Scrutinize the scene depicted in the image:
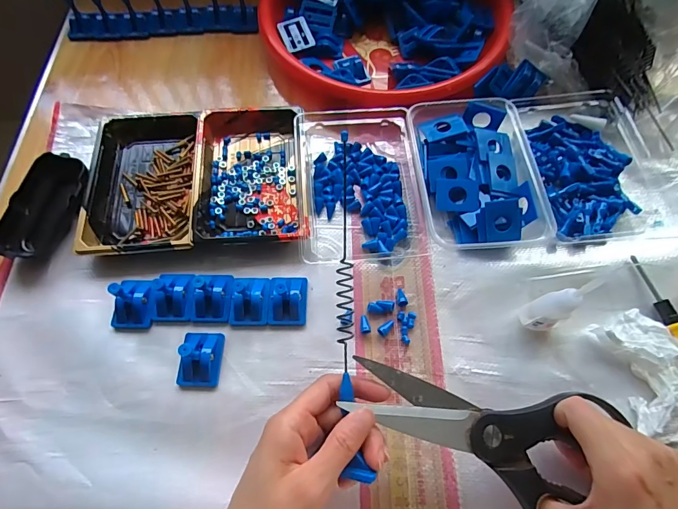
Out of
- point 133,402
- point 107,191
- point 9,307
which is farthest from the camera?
point 107,191

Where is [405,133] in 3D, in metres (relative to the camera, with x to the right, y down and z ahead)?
(0.069, -0.127, 0.412)

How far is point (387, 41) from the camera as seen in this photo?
0.50 metres

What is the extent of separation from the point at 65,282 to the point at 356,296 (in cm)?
27.5

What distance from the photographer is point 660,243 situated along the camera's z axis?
38.5cm

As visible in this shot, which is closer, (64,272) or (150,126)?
(64,272)

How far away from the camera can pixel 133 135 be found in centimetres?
44.1

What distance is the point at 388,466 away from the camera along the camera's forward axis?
0.30 m

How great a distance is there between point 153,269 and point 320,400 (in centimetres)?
22.0

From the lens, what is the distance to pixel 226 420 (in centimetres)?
32.2

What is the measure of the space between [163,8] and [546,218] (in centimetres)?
52.4

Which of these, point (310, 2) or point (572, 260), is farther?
point (310, 2)

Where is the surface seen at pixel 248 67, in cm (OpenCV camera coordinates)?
(-11.3, -23.4, 49.2)

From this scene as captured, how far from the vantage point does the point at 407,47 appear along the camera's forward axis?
1.598ft

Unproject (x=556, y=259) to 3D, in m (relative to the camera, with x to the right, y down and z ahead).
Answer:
(0.210, 0.005, 0.379)

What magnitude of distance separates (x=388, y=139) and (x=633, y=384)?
1.065 ft

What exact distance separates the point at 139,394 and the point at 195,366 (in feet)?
0.17

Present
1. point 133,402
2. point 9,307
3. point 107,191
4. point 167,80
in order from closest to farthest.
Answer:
point 133,402, point 9,307, point 107,191, point 167,80

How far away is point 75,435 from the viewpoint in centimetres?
31.4

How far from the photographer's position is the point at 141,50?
507 millimetres

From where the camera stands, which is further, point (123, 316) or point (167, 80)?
point (167, 80)

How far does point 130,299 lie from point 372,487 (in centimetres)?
25.6

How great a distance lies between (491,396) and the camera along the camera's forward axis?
326mm
